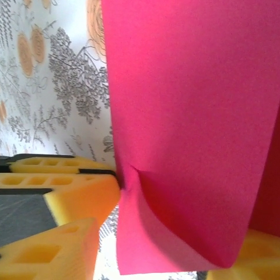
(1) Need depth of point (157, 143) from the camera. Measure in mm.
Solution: roughly 98 millimetres
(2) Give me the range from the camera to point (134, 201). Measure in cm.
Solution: roughly 11.6 centimetres
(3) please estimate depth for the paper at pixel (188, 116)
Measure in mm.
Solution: roughly 82 millimetres
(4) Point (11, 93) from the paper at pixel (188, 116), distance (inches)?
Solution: roughly 11.4 inches
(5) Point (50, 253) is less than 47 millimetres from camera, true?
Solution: no
